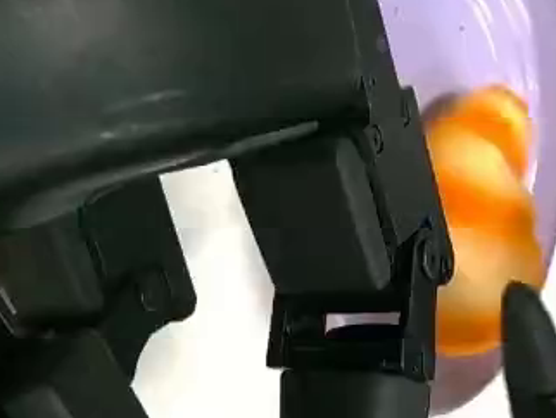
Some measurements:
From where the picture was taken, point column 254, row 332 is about 22.8 cm away.
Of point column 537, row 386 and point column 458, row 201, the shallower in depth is point column 537, row 386.
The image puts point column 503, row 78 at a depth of 30.2 cm.
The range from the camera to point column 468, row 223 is 23.6 cm.
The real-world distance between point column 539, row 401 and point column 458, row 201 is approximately 7.7 cm.
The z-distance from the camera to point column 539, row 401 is 19.1 cm.
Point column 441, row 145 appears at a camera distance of 24.3 cm.
